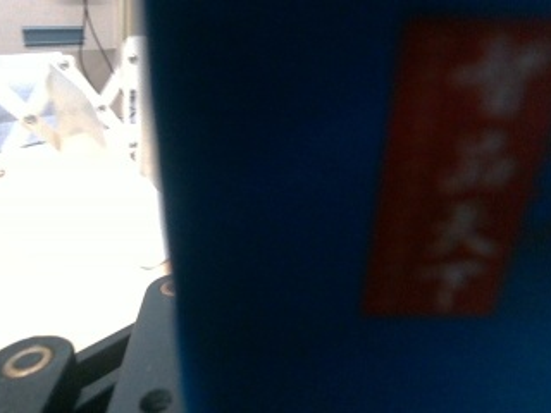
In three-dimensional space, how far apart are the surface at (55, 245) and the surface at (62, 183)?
~0.101 m
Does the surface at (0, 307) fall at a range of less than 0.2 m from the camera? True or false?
false
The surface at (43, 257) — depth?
~0.339 m
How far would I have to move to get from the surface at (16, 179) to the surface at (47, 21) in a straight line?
~1.240 m
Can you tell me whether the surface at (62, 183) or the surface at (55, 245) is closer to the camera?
the surface at (55, 245)
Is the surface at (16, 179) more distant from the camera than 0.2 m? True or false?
true
